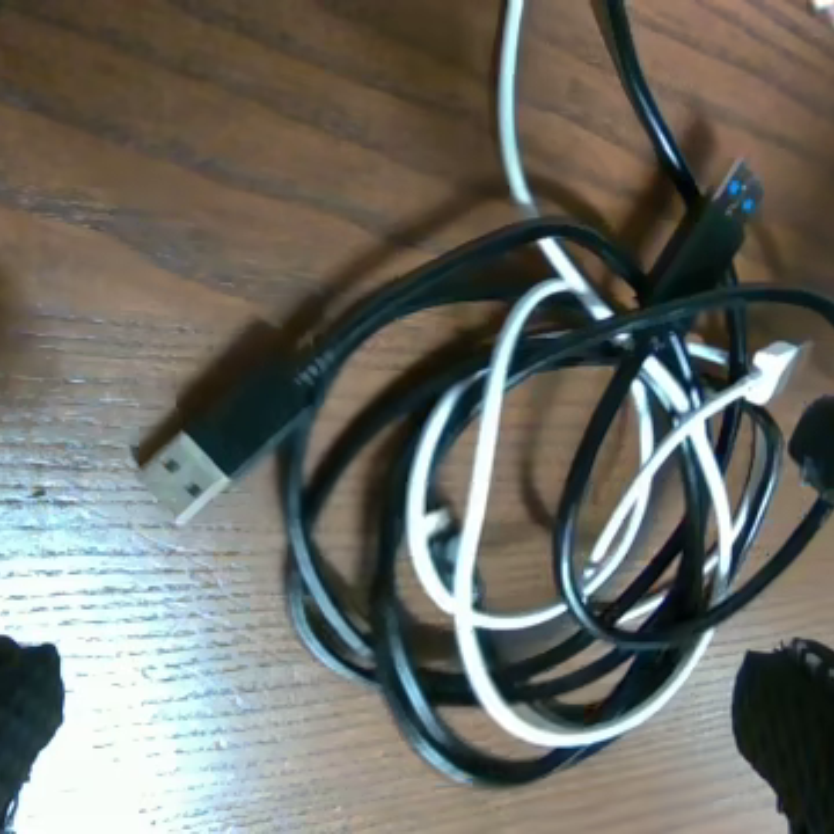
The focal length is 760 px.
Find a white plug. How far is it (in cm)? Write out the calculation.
Position in the image: (777, 360)
Edges: (751, 402), (784, 343)
Size in pixels = sqrt((784 - 751)^2 + (402 - 343)^2) = 68 px
Physical size: about 1.9 cm
Distance from the camera = focal length * physical size / size in pixels = 760 * 1.9 / 68 = 21.2 cm
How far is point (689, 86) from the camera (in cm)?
17.7
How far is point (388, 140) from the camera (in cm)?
14.6
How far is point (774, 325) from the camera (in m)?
0.215
